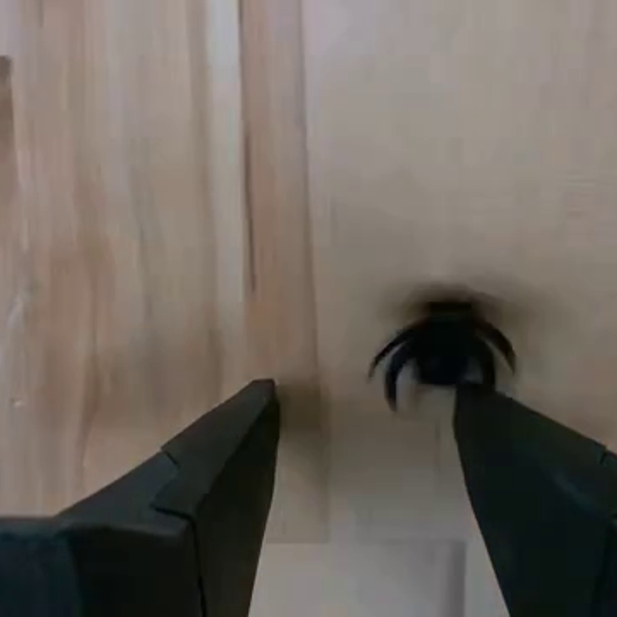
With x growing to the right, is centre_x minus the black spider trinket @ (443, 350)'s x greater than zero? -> no
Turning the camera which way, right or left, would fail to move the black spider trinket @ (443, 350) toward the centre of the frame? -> left
